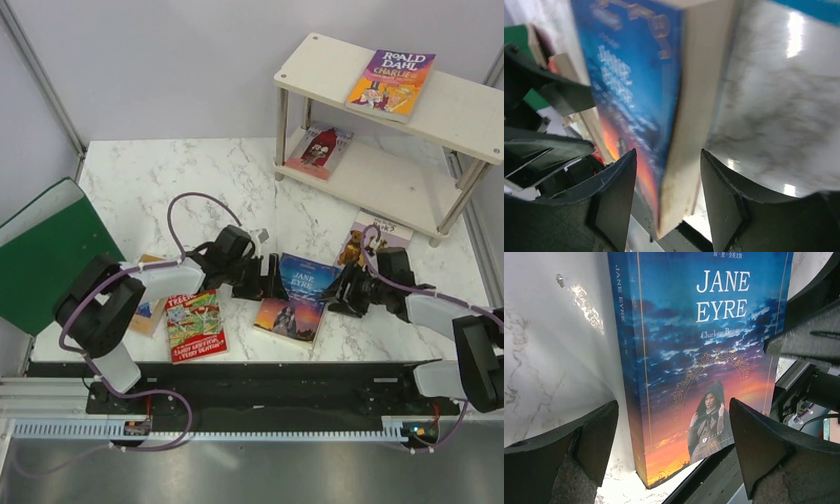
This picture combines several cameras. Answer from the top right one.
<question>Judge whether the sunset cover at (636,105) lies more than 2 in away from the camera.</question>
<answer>Yes</answer>
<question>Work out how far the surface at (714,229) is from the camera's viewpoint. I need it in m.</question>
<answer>About 0.104 m from the camera.</answer>
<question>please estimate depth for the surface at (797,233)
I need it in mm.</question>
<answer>It's roughly 42 mm from the lens.</answer>
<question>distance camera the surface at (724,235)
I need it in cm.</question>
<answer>I'd say 8.5 cm.</answer>
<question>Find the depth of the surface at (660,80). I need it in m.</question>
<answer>It's roughly 0.100 m from the lens.</answer>
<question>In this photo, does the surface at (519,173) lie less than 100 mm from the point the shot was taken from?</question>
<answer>No</answer>
